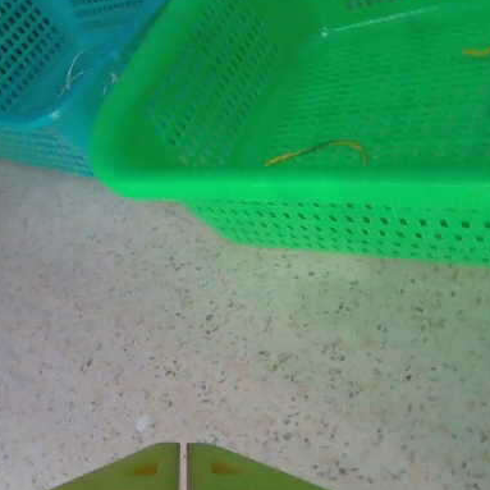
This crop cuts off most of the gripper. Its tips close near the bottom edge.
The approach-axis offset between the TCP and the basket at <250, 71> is 31.1 centimetres.
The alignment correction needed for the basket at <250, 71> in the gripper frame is 4.8 centimetres to the right and 5.2 centimetres up.
